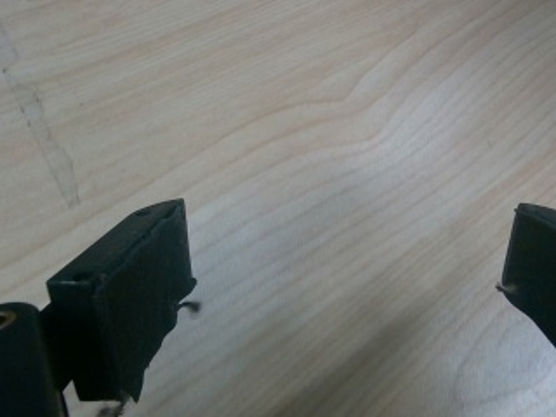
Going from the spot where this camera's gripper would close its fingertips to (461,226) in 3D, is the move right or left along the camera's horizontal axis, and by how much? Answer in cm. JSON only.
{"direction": "right", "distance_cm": 4.9}

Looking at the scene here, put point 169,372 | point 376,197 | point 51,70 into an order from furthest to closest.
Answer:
point 51,70 → point 376,197 → point 169,372

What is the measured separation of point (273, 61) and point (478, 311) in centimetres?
14.2

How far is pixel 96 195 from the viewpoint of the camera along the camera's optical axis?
159mm

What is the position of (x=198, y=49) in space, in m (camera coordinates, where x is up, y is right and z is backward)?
(0.080, -0.039, -0.192)

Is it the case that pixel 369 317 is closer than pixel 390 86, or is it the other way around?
pixel 369 317

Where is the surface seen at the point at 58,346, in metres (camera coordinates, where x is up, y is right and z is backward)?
(-0.023, -0.037, -0.067)

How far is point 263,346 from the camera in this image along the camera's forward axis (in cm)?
12.6

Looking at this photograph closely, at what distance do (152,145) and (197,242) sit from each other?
0.052 m

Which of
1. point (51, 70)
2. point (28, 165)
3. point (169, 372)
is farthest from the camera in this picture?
point (51, 70)

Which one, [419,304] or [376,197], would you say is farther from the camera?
[376,197]

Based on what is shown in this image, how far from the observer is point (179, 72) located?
7.32 inches

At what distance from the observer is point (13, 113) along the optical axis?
18.2cm

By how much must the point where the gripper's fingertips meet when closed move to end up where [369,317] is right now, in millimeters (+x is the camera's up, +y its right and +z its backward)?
(-30, 11, -15)

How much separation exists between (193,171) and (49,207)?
0.058 metres

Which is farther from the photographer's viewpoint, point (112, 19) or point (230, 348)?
point (112, 19)

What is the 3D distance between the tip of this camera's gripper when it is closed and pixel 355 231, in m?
0.030

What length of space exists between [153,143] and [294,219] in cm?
7.2

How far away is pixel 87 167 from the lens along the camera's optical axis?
6.51 inches

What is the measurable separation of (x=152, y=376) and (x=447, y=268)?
10.7cm

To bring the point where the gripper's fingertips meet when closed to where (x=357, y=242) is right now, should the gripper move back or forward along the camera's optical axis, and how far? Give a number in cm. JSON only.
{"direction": "forward", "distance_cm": 2.7}

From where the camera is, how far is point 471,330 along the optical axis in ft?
0.393

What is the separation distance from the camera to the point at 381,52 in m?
0.180

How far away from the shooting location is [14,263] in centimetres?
14.8

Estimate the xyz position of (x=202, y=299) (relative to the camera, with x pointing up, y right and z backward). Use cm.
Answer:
(-3.2, -2.6, -13.5)

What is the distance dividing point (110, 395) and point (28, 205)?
0.391 ft

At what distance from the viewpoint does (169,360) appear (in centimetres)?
12.7
